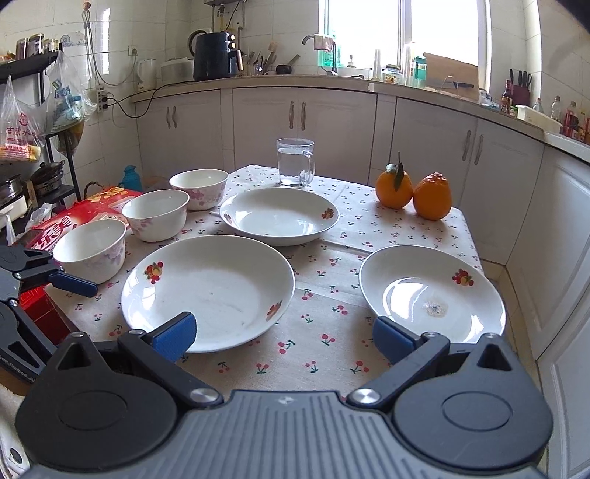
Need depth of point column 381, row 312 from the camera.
Depth: 0.271 meters.
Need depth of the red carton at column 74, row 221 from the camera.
Depth: 0.505 meters.
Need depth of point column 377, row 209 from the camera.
Depth: 0.511 meters.
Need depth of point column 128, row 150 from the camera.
Depth: 1.632 meters.
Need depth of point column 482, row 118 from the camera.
Depth: 0.851 meters.
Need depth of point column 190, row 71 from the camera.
Depth: 1.420 meters.
